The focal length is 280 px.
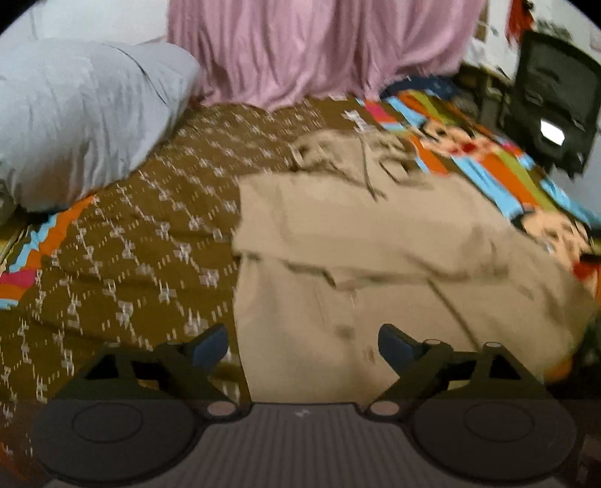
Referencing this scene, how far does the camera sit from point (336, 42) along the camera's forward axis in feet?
3.41

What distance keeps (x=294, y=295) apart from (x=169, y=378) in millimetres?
252

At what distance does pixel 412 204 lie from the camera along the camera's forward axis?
1.662ft

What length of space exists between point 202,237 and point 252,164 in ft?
0.91

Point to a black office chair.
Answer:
[552,101]

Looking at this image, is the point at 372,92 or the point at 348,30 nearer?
the point at 348,30

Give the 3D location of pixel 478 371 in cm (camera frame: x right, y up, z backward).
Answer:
(5.5, -3.4, -7.0)

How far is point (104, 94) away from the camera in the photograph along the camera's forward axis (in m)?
0.47

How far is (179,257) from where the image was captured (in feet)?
1.29

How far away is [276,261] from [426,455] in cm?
34.1

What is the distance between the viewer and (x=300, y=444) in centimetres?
4.8

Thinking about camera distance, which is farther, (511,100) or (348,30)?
(348,30)

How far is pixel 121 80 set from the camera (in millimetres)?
533

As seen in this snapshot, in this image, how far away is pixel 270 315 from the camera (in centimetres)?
29.8

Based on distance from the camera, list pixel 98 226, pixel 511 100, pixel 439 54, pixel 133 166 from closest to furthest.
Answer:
pixel 98 226, pixel 133 166, pixel 511 100, pixel 439 54

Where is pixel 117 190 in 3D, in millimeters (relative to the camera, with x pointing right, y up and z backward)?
(-449, 171, -550)

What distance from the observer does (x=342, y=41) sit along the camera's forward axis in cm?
102.8

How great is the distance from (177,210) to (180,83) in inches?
21.61
